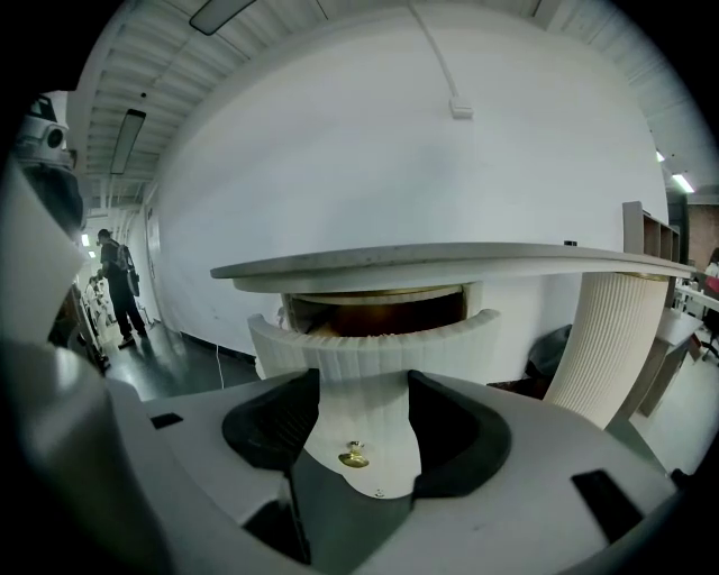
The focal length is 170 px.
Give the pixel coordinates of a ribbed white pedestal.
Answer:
(611, 337)

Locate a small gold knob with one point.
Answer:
(354, 454)

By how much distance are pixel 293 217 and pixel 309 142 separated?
37.9 cm

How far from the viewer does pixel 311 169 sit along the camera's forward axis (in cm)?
67.2

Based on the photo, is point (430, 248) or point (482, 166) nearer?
point (430, 248)

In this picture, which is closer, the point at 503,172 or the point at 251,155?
the point at 503,172

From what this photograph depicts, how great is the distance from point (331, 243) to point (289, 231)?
9.53 inches

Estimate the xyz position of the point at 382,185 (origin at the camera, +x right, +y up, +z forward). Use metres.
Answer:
(0.082, 0.405, 0.619)

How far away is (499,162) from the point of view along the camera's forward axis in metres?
0.467

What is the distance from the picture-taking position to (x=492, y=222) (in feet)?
1.763

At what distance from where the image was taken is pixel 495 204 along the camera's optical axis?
0.517 m

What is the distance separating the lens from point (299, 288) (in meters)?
0.090

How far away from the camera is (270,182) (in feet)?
2.430

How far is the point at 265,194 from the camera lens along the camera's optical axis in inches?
30.06

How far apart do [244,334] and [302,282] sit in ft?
4.347

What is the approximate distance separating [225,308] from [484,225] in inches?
64.43

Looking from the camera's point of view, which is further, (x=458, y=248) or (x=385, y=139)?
(x=385, y=139)

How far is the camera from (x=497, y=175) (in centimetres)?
48.6

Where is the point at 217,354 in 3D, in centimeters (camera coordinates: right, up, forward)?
(-131.7, -61.7, 120.4)
